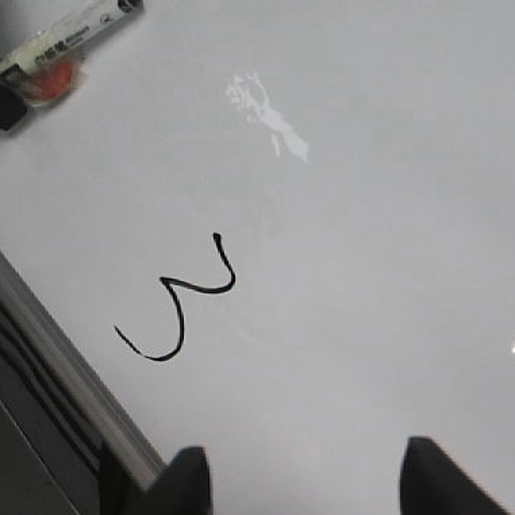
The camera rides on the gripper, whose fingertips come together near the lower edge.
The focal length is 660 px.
How do I reposition the tool tip sideways and up or down so it's aimed at the marker at (69, 33)?
A: right by 5.1 inches, then down by 3.3 inches
B: right by 5.1 inches, then up by 3.3 inches
C: left by 5.1 inches, then down by 3.3 inches
D: left by 5.1 inches, then up by 3.3 inches
Answer:
D
Is the marker at (69, 33) still farther away than 9 inches along the line the tool tip is pointing?
A: No
B: Yes
Answer:
B
